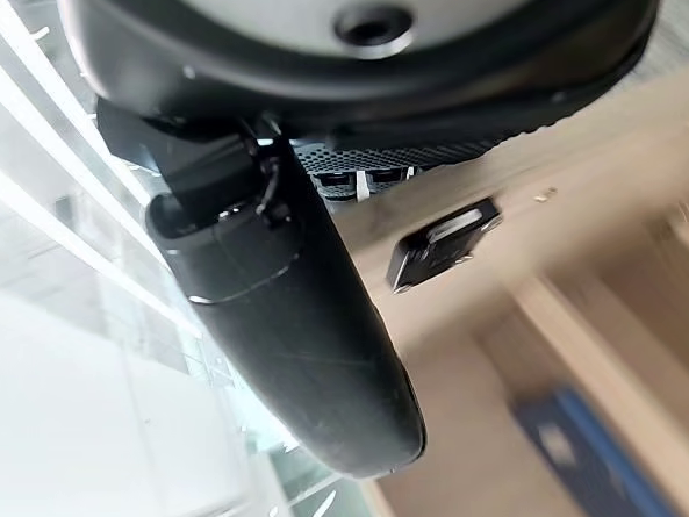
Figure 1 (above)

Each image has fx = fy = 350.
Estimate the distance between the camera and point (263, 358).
7 centimetres

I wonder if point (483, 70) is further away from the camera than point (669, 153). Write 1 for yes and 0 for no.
0

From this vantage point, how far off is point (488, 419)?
51 centimetres

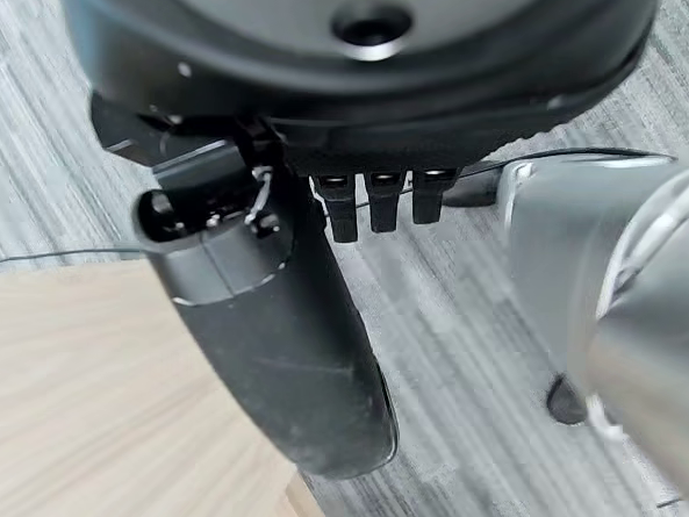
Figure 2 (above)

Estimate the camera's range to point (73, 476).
31 centimetres

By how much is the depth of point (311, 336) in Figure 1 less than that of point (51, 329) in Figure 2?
32 centimetres

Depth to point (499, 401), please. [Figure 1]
53 centimetres

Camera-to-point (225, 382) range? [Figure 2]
8 centimetres

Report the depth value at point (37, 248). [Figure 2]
71 centimetres

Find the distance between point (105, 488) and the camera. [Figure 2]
32 centimetres

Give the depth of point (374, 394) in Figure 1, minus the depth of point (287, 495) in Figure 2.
-51 centimetres

